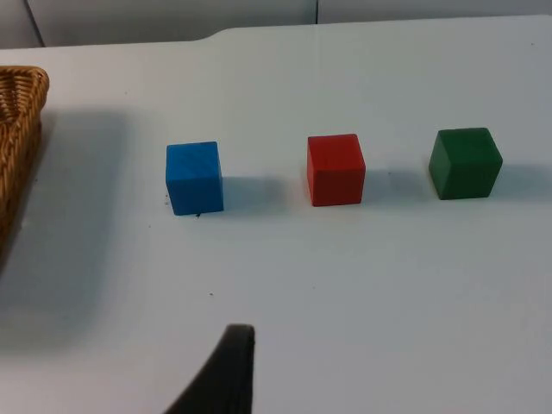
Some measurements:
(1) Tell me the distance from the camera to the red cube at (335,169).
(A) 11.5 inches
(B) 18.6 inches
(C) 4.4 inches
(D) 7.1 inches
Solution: B
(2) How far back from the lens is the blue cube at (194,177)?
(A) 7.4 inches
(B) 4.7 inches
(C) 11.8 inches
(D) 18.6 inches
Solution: D
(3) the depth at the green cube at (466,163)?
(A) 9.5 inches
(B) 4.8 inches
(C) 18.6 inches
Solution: C
